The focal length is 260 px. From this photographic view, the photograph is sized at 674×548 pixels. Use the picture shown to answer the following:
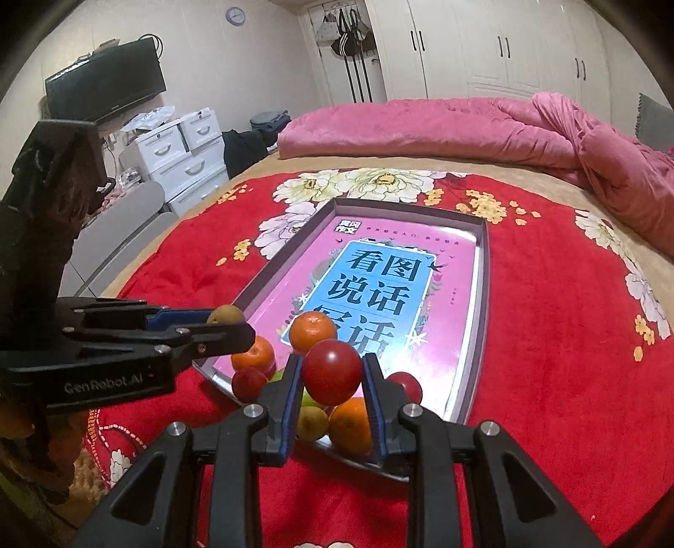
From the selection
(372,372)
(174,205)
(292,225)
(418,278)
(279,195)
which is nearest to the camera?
(372,372)

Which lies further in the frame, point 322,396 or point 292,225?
point 292,225

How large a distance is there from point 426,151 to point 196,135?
1302 millimetres

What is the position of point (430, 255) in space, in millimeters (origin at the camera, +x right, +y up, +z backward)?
(116, 47, -295)

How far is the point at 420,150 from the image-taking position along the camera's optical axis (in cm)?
57.2

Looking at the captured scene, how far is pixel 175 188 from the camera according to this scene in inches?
44.72

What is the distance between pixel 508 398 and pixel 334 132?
2.528 feet

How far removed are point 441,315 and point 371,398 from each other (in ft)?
0.56

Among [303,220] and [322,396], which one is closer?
[322,396]

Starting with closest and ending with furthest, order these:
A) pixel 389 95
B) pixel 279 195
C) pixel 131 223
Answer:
1. pixel 279 195
2. pixel 131 223
3. pixel 389 95

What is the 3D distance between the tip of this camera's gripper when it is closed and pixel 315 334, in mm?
79

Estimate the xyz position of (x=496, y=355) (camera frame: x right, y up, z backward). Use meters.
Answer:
(0.142, -0.053, -0.190)

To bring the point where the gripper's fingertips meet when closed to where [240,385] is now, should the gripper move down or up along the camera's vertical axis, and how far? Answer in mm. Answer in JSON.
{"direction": "down", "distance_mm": 32}

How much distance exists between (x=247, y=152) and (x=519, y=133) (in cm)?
152.7

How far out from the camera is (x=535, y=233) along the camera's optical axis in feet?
0.91

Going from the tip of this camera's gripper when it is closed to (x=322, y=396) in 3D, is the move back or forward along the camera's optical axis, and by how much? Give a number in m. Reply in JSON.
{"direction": "back", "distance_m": 0.023}

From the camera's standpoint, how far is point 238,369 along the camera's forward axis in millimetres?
202

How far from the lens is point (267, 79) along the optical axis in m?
1.86

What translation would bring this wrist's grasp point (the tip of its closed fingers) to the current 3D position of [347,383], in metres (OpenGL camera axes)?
(0.004, 0.000, 0.026)

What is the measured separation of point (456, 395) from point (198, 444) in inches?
7.17

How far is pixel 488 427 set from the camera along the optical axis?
6.4cm

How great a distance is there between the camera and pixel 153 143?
3.072ft

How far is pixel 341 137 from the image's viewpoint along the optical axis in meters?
0.65

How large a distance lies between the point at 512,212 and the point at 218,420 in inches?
18.44

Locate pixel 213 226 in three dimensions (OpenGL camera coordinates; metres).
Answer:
(-0.238, 0.135, -0.457)

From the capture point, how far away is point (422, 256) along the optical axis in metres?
0.30
